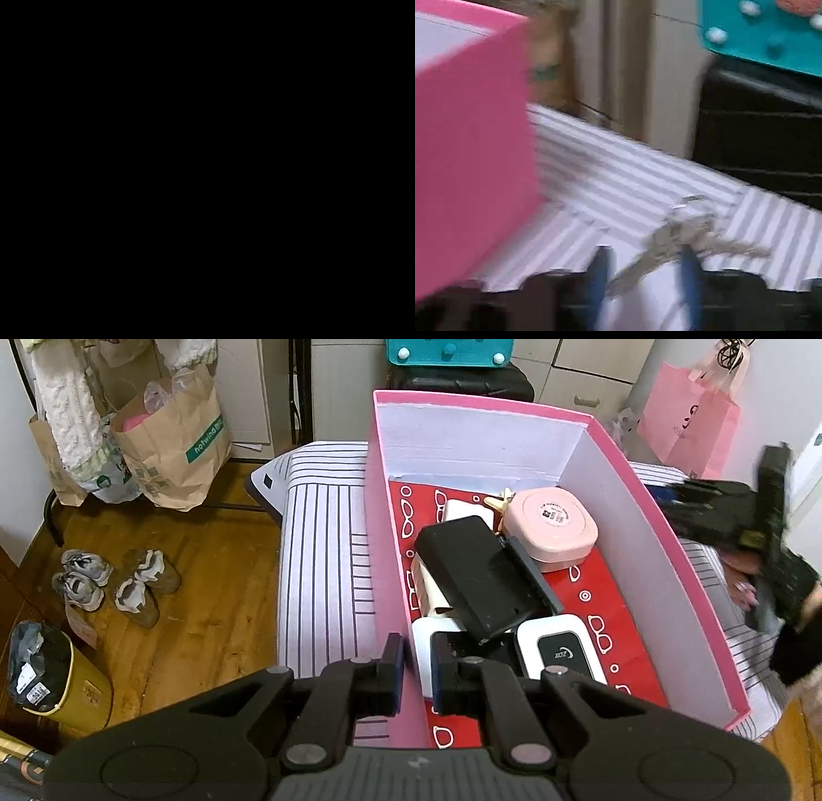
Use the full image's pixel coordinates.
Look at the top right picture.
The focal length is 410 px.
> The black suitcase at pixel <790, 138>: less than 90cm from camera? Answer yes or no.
Yes.
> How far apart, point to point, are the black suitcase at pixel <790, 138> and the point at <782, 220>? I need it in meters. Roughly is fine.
Roughly 0.50m.
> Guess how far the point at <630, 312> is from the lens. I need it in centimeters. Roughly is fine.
19cm from the camera.
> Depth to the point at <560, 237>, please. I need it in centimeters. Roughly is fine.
The depth is 23cm.
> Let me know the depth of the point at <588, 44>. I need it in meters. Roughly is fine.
Close to 1.28m.
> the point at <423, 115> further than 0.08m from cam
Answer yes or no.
Yes.
